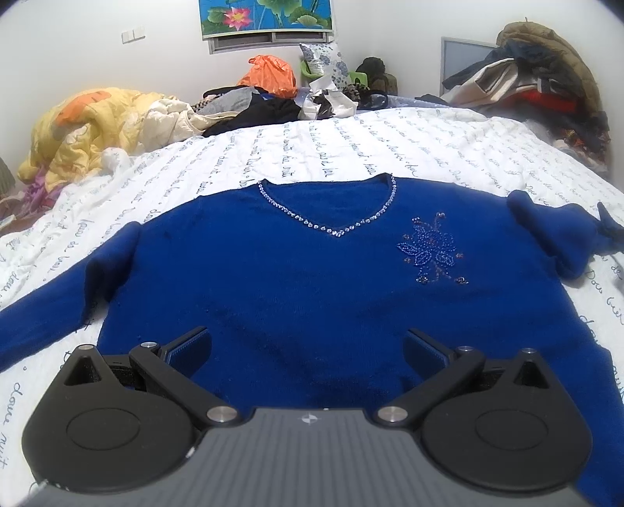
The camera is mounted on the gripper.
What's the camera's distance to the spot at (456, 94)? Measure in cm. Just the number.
150
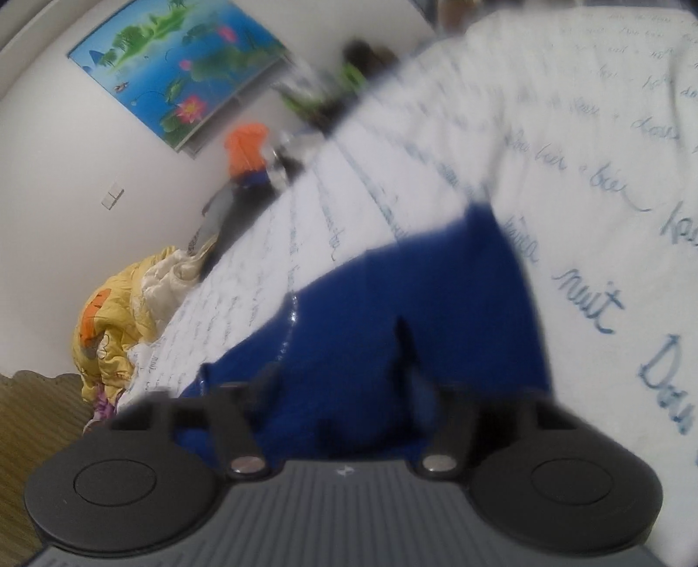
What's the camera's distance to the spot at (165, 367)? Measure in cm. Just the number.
56
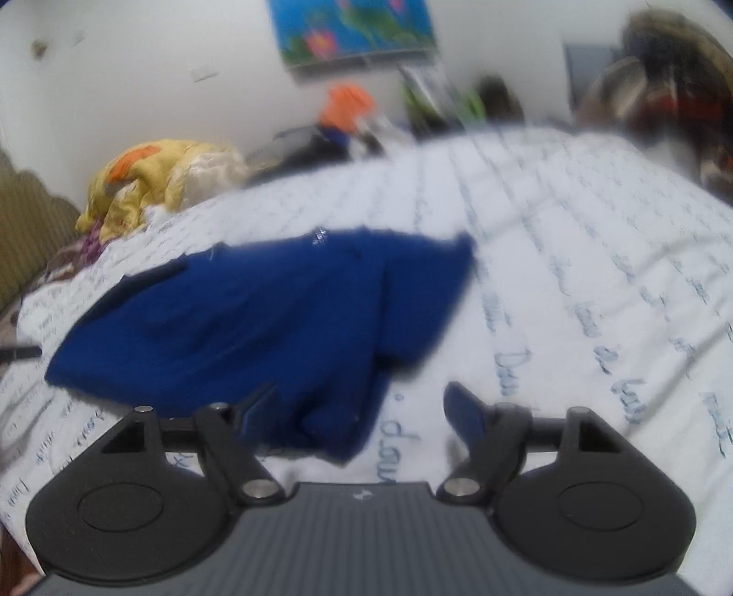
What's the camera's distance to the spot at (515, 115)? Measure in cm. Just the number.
221
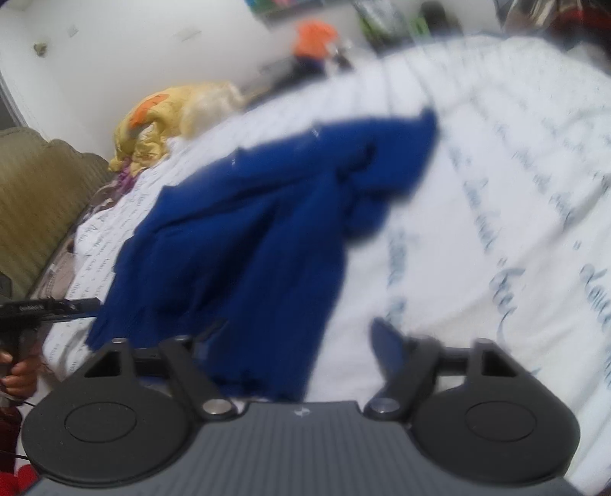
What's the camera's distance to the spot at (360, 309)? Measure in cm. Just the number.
18
